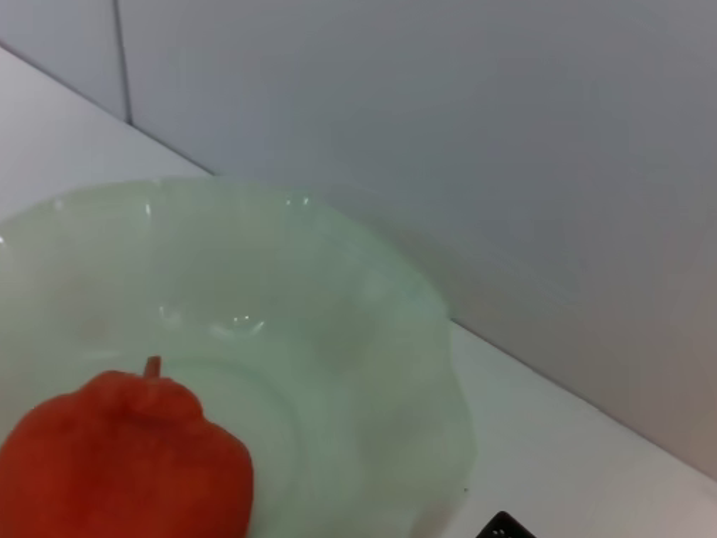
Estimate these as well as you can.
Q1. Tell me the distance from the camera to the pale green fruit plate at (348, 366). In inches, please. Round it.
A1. 15 inches from the camera.

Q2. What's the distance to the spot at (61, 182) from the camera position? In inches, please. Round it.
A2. Maybe 18 inches.

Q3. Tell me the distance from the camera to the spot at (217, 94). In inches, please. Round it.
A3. It's roughly 17 inches from the lens.

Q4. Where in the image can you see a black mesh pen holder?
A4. The camera can't see the black mesh pen holder from here.

